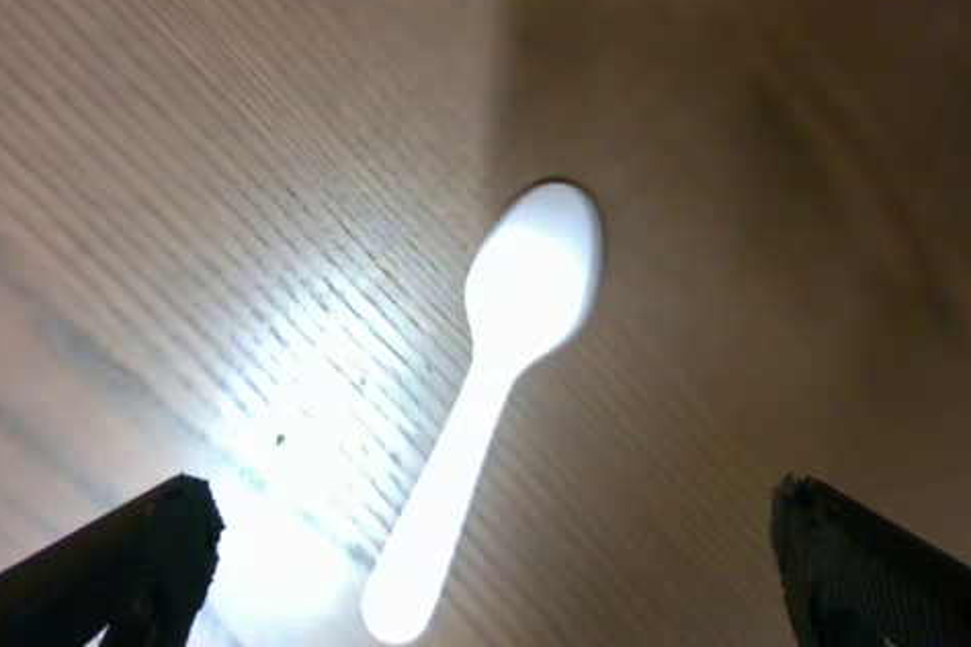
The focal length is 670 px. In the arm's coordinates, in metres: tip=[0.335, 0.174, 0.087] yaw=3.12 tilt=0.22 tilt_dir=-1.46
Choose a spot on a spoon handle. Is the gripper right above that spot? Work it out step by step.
Spoon handle: at (404, 586)
Going straight down, the gripper lands at: (496, 315)
Offset right in the image ≈ -0.030 m
Offset up in the image ≈ -0.095 m
Image right, in the arm's axes = (cos(yaw), sin(yaw)) = (cos(3.12), sin(3.12)) = (-1.000, 0.022)
Image up, in the arm's axes = (-sin(yaw), cos(yaw)) = (-0.022, -1.000)
Move = offset right × image right + offset up × image up = -0.030 × (-1.000, 0.022) + (-0.095) × (-0.022, -1.000) = (0.032, 0.094) m
Target = tip + move = (0.335, 0.174) + (0.032, 0.094) = (0.367, 0.268) m
Distance to move = √(0.032² + 0.094²) = 0.099 m
Lined up (within 0.02 m)? 0.099 ≥ 0.02, so no
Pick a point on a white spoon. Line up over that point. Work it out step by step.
White spoon: at (531, 281)
Going straight down, the gripper lands at: (496, 315)
Offset right in the image ≈ 0.010 m
Offset up in the image ≈ 0.010 m
Image right, in the arm's axes = (cos(yaw), sin(yaw)) = (cos(3.12), sin(3.12)) = (-1.000, 0.022)
Image up, in the arm's axes = (-sin(yaw), cos(yaw)) = (-0.022, -1.000)
Move = offset right × image right + offset up × image up = 0.010 × (-1.000, 0.022) + 0.010 × (-0.022, -1.000) = (-0.010, -0.010) m
Target = tip + move = (0.335, 0.174) + (-0.010, -0.010) = (0.325, 0.164) m
Distance to move = √((-0.010)² + (-0.010)²) = 0.014 m
Lined up to begin with (within 0.02 m)? 0.014 < 0.02, so yes
